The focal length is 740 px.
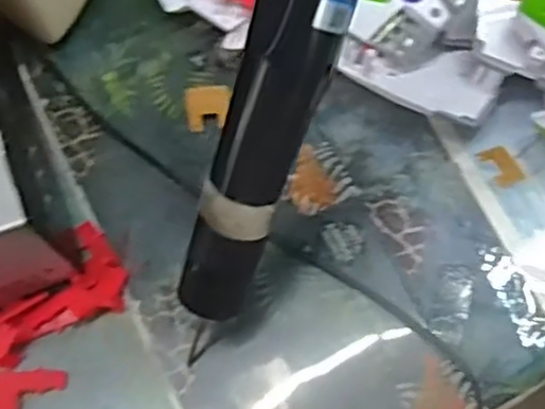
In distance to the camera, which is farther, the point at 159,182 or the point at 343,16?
the point at 159,182

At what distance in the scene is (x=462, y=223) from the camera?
417mm

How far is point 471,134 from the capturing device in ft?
1.43

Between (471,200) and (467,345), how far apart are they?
0.280 ft

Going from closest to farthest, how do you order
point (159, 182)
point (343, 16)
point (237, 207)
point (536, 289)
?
point (343, 16) → point (237, 207) → point (536, 289) → point (159, 182)

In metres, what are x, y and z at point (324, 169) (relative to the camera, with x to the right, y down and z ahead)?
(0.032, -0.020, 0.440)

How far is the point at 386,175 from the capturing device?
0.44m

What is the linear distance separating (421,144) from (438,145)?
0.01m

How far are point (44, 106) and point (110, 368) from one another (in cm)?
17.1

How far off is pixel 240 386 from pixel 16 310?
127mm

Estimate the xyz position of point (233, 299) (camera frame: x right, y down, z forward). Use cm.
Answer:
(-1.9, 4.8, 37.8)

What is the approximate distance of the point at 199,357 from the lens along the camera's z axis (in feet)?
1.33

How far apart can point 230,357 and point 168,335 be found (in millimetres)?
37

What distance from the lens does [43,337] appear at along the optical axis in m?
0.42

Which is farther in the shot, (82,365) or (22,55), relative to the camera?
(22,55)

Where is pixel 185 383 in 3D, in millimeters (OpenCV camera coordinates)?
(-45, 96, 400)

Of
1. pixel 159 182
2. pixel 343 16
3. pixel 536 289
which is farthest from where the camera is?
pixel 159 182

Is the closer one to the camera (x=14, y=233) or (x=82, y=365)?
(x=14, y=233)

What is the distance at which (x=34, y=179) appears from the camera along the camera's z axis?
16.15 inches

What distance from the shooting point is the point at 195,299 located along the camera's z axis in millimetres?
374

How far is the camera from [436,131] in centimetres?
44.2

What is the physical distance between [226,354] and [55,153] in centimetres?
16.4

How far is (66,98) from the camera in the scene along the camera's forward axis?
18.90 inches
